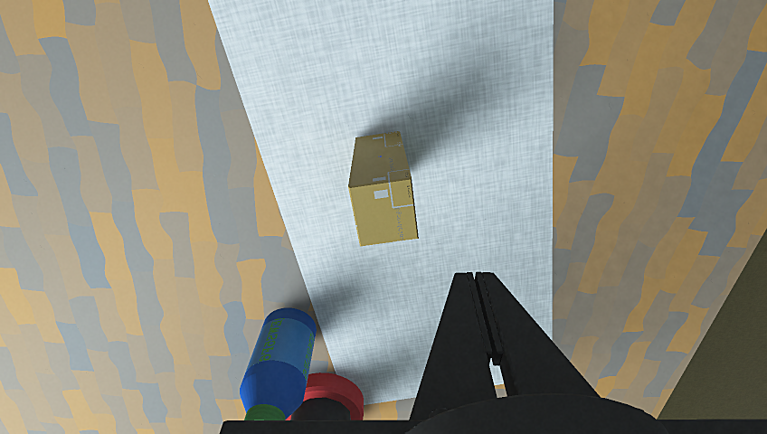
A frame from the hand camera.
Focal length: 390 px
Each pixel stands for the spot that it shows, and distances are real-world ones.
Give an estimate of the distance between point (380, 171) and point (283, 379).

19.1 cm

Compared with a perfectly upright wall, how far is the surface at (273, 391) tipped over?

31 deg

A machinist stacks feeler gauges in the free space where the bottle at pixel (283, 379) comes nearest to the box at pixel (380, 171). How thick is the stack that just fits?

14.7 cm

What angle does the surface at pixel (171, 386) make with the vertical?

90 deg

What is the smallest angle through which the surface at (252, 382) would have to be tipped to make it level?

59 deg

